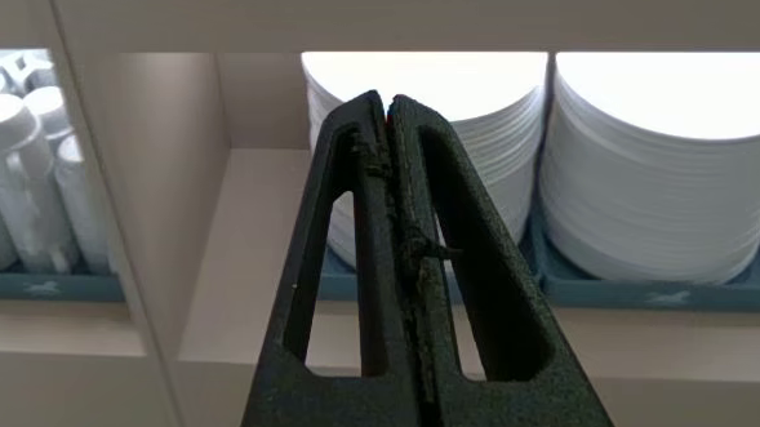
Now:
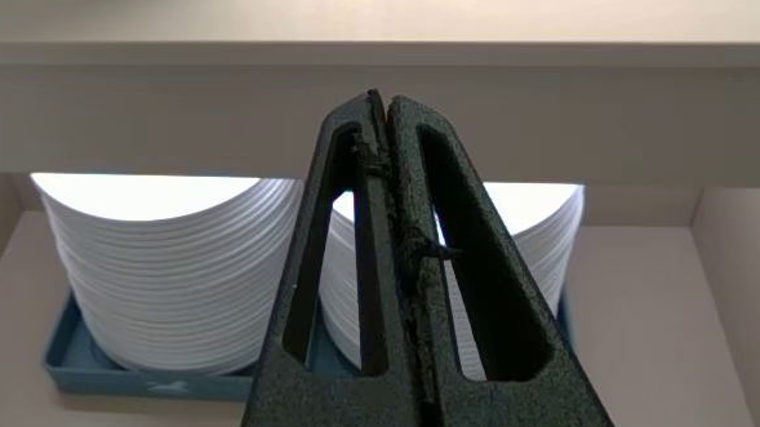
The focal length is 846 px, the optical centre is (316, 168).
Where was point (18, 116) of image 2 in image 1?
out of view
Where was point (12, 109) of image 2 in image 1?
out of view
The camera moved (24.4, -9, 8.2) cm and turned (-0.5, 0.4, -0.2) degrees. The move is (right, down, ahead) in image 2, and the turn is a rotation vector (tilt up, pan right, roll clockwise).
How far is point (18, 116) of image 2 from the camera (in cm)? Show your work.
In image 1: out of view, so can't triangulate
Depth ≈ 47.1 cm
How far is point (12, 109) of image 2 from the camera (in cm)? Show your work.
In image 1: out of view, so can't triangulate
Depth ≈ 46.7 cm
